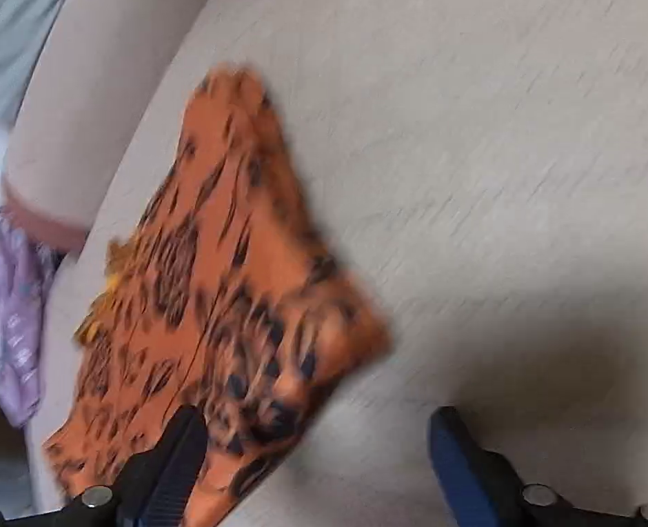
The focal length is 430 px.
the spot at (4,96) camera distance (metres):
0.60
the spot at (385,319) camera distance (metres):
0.15
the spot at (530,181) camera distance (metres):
0.12
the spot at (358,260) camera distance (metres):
0.17
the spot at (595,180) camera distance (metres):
0.11
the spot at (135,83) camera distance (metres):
0.56
